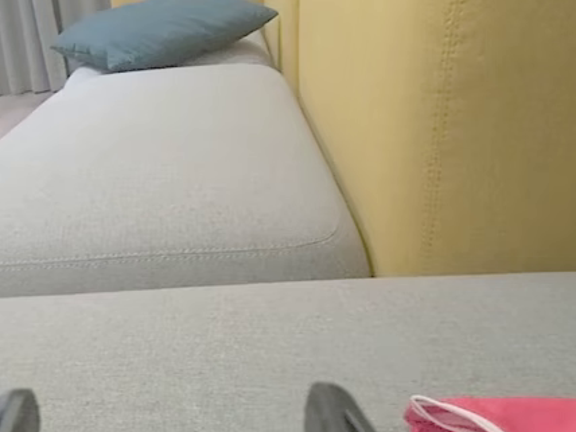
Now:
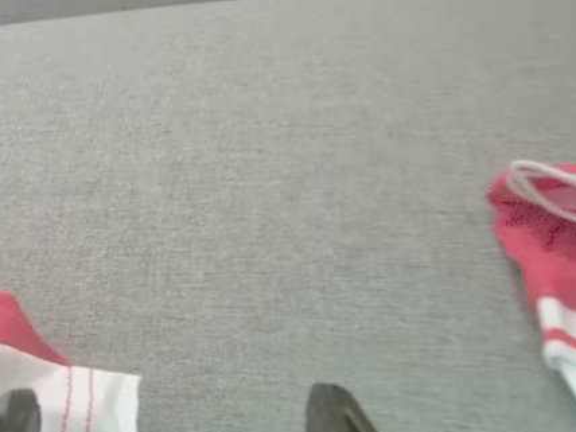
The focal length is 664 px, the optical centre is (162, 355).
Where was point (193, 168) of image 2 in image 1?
[219, 396]
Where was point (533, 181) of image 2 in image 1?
[425, 407]
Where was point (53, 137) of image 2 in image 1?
[123, 374]
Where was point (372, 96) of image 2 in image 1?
[333, 354]
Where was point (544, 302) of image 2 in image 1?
out of view
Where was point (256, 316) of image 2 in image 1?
out of view
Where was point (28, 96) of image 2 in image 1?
[103, 346]
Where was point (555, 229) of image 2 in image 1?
out of view
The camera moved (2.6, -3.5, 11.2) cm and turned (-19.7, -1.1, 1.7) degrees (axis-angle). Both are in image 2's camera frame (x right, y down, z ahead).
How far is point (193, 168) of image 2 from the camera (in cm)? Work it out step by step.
Match in image 1: (219, 396)
Lens distortion: small
Corrected for the turn = (219, 396) rotated by (19.7, 1.1, -1.7) degrees = (232, 160)
Parallax in x = 232 - 193 = 39 px
Pixels from centre = 232 - 162 = 70 px
Depth = (focal length * move right - pixels from centre * move ahead) / parallax = (664 * 2.6 - 70 * 11.2) / 39 = (1726.4 - 784) / 39 = 942.4 / 39 = 24.2 cm
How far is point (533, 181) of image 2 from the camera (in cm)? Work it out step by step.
Match in image 1: (425, 407)
Lens distortion: small
Corrected for the turn = (425, 407) rotated by (19.7, 1.1, -1.7) degrees = (448, 165)
Parallax in x = 448 - 533 = -85 px
Pixels from centre = 448 - 162 = 286 px
Depth = (focal length * move right - pixels from centre * move ahead) / parallax = (664 * 2.6 - 286 * 11.2) / (-85) = (1726.4 - 3203.2) / (-85) = -1476.8 / (-85) = 17.4 cm
